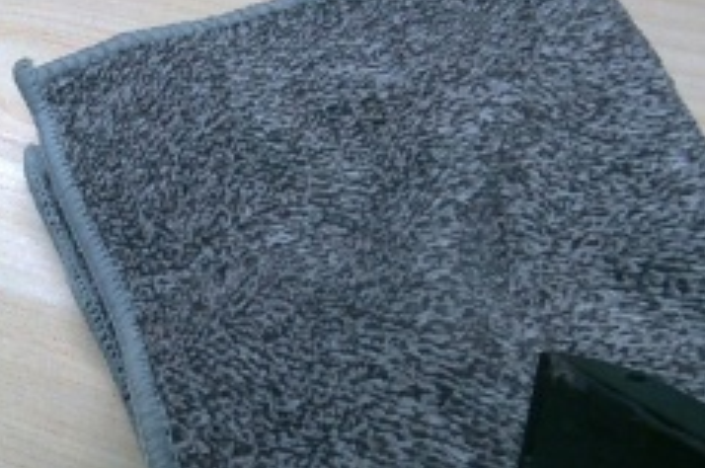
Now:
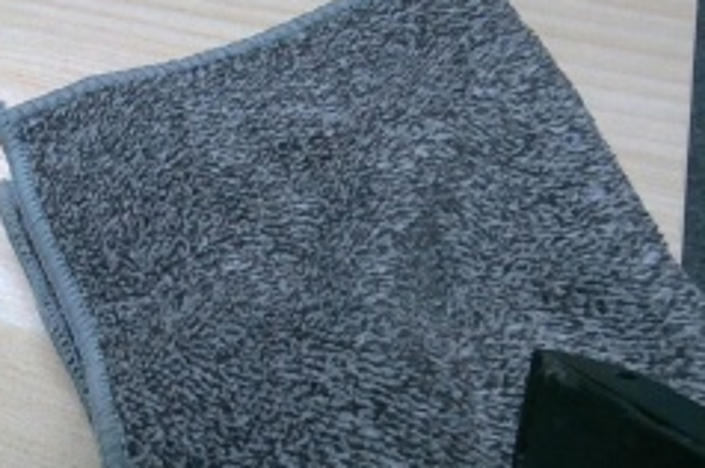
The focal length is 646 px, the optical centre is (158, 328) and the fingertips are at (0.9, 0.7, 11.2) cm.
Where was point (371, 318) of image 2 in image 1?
[434, 295]
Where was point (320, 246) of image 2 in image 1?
[373, 218]
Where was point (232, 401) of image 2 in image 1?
[281, 383]
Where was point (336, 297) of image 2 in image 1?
[393, 273]
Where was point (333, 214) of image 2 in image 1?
[387, 183]
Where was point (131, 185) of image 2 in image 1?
[169, 150]
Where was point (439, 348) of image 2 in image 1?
[504, 328]
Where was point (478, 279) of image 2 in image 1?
[543, 255]
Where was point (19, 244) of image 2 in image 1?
[47, 213]
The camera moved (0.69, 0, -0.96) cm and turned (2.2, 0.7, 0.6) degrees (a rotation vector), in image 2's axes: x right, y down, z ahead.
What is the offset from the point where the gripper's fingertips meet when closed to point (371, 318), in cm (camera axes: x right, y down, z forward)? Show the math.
Match in image 1: (434, 295)
Lens distortion: small
With the camera's turn undone = (434, 295) rotated by (-2.2, -0.7, -0.6) degrees = (424, 317)
Parallax in x = 424 − 371 = 53 px
Pixels from centre = 424 − 158 = 266 px
Depth = (focal length × move right − pixels from centre × move ahead) / parallax = (646 × 0.69 − 266 × (-0.96)) / 53 = (445.74 − (-255.36)) / 53 = 701.1 / 53 = 13.2 cm
Right of the camera = (x − centre x) × depth / focal length = (371 − 158) × 13.2 / 646 = 4.4 cm
Down from the camera = (y − centre y) × depth / focal length = (318 − 328) × 13.2 / 646 = -0.2 cm
Offset = (right, down, depth) − fingertips = (4.4, -0.2, 13.2) − (0.9, 0.7, 11.2) = (3.5, -0.9, 2.0) cm
Would the fingertips close on that exact spot? no
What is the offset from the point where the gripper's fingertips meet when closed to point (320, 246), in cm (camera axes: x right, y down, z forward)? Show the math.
Match in image 1: (373, 218)
Lens distortion: small
With the camera's turn undone = (373, 218) rotated by (-2.2, -0.7, -0.6) degrees = (362, 242)
Parallax in x = 362 − 320 = 42 px
Pixels from centre = 362 − 158 = 204 px
Depth = (focal length × move right − pixels from centre × move ahead) / parallax = (646 × 0.69 − 204 × (-0.96)) / 42 = (445.74 − (-195.84)) / 42 = 641.58 / 42 = 15.3 cm
Right of the camera = (x − centre x) × depth / focal length = (320 − 158) × 15.3 / 646 = 3.8 cm
Down from the camera = (y − centre y) × depth / focal length = (246 − 328) × 15.3 / 646 = -1.9 cm
Offset = (right, down, depth) − fingertips = (3.8, -1.9, 15.3) − (0.9, 0.7, 11.2) = (2.9, -2.6, 4.1) cm
Would the fingertips close on that exact spot? no
